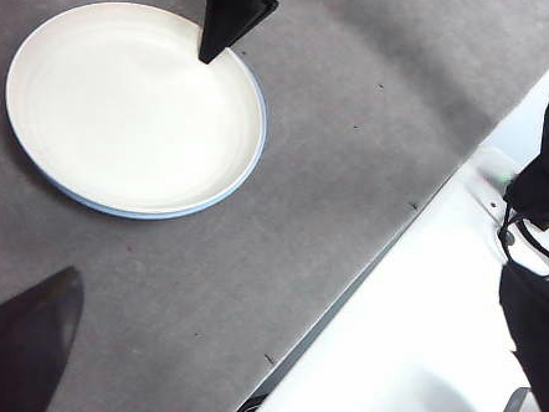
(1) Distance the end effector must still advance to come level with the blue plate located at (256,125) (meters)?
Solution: 0.414
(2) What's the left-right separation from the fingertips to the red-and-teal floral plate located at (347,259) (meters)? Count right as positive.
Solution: Not in view.
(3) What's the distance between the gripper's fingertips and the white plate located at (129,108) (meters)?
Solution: 0.429
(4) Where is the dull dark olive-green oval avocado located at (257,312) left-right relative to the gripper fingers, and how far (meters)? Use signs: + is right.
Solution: Not in view.
